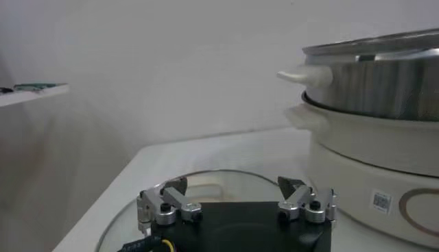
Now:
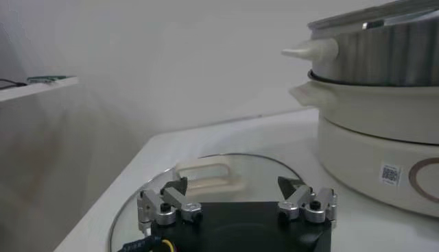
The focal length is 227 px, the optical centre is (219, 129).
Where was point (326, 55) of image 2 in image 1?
[321, 81]
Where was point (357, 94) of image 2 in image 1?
[350, 122]
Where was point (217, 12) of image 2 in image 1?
[213, 28]
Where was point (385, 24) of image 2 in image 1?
[376, 59]
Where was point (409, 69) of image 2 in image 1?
[400, 102]
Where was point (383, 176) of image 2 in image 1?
[374, 203]
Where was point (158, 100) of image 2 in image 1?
[151, 111]
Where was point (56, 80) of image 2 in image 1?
[45, 88]
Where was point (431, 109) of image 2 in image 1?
[420, 141]
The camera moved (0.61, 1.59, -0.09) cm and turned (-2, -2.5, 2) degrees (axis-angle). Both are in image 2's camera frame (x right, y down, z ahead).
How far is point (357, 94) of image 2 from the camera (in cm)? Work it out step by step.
Match in image 1: (350, 122)
Lens distortion: small
Corrected for the turn = (350, 122) rotated by (2, 2.5, -2) degrees = (363, 109)
Shift in y = 109 - 94 = 15 px
Pixels from centre = 109 - 129 = -20 px
Depth = (focal length * move down - pixels from centre * move ahead) / shift = (227 * 1.59 - (-20) * (-0.09)) / 15 = (360.93 - 1.8) / 15 = 359.13 / 15 = 23.9 cm
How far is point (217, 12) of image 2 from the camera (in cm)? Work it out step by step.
Match in image 1: (213, 28)
Lens distortion: small
Corrected for the turn = (213, 28) rotated by (2, 2.5, -2) degrees = (219, 19)
Shift in y = 19 - 12 = 7 px, too small to triangulate
Depth: about 58.8 cm
